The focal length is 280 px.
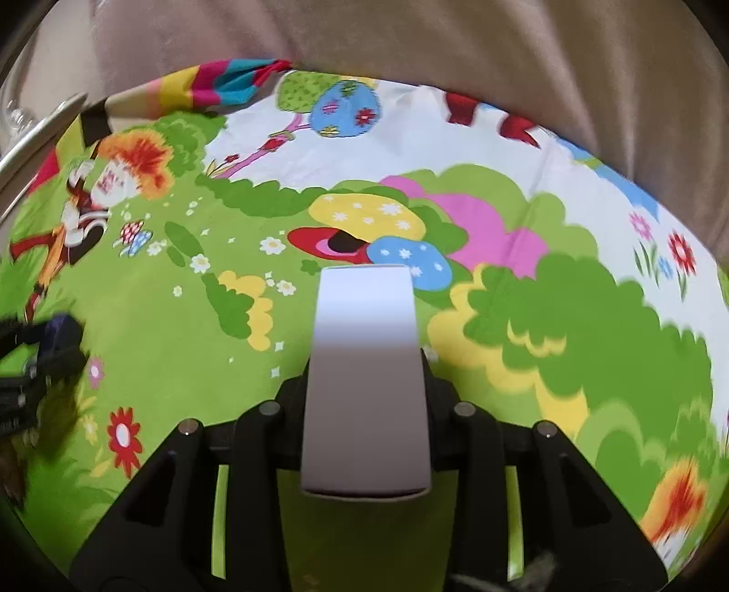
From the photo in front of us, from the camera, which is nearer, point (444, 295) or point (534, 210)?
point (444, 295)

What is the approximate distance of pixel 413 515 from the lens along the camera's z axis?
3.24 inches

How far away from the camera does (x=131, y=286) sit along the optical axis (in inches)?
6.18

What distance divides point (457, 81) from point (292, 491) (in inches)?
12.98

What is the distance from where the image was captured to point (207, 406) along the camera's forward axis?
0.361ft

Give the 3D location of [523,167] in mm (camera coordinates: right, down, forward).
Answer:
(132, -99, 198)

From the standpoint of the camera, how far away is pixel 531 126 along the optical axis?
0.196 meters

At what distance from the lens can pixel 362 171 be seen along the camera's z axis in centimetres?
24.3

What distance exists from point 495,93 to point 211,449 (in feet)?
1.025

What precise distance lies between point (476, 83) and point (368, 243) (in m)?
0.194

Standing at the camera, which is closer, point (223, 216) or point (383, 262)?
point (383, 262)

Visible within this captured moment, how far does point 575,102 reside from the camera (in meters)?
0.151

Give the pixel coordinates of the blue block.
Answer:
(64, 325)

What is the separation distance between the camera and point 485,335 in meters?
0.136

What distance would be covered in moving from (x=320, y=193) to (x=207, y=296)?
12.2cm

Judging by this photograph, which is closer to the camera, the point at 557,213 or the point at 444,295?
the point at 444,295

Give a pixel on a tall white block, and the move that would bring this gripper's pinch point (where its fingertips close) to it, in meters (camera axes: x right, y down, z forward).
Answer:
(367, 364), offset (-0.001, -0.011, -0.043)

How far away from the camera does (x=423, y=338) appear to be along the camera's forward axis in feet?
0.448

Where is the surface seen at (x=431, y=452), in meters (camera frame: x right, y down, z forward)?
(0.018, 0.048, 0.068)
